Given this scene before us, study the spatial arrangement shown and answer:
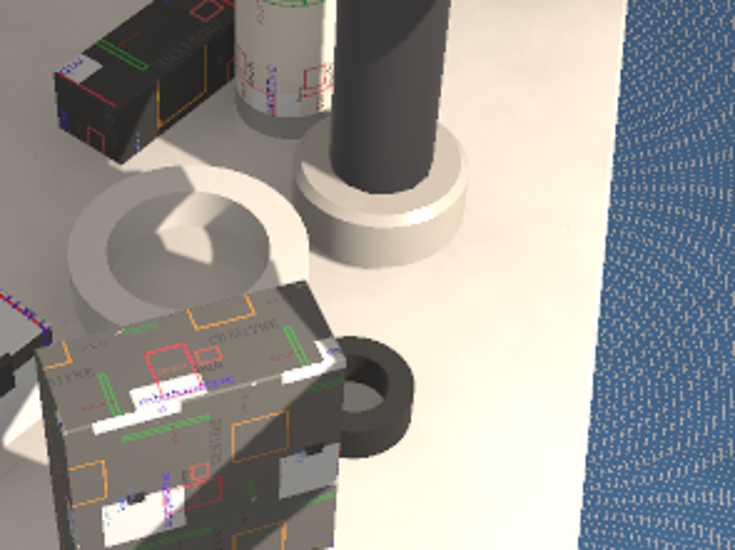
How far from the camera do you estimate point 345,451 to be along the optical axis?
0.77 meters

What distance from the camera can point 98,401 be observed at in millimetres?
570

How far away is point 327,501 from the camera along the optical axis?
2.115 ft

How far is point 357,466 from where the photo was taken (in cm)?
77.4

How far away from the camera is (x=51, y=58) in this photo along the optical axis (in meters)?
0.95

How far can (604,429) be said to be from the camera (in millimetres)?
1890

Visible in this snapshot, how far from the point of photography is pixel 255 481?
2.031 feet
